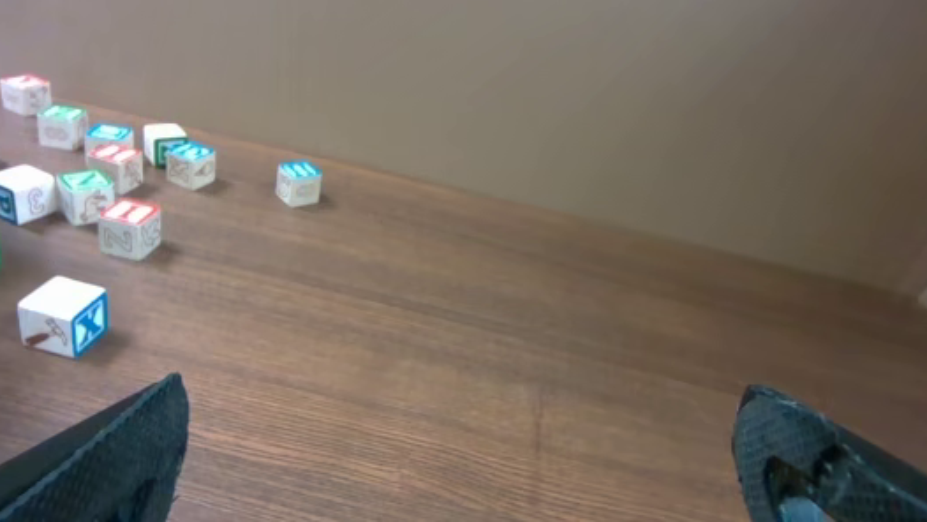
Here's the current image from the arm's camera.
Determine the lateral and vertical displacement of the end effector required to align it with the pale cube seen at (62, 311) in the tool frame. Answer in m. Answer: 0.215 meters left; 0.108 meters down
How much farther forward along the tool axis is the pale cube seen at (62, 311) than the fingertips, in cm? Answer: Roughly 17.9 centimeters
